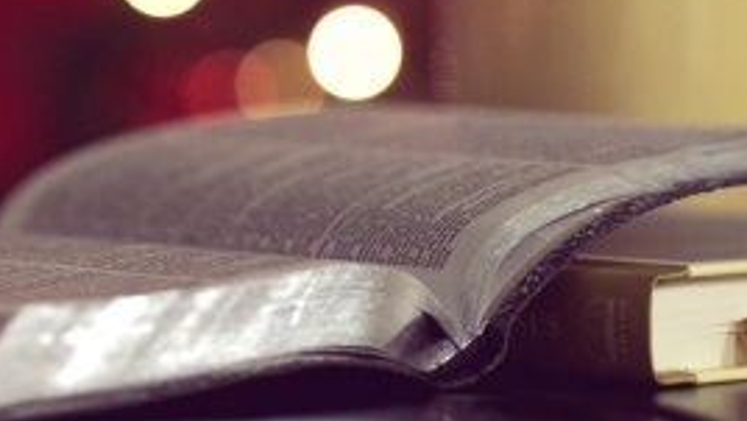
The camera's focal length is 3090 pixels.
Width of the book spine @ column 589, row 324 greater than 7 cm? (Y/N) N
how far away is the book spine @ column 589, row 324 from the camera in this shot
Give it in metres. 0.629 m
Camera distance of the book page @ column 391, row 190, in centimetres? 66.1 cm
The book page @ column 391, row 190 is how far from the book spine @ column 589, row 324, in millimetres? 57 mm
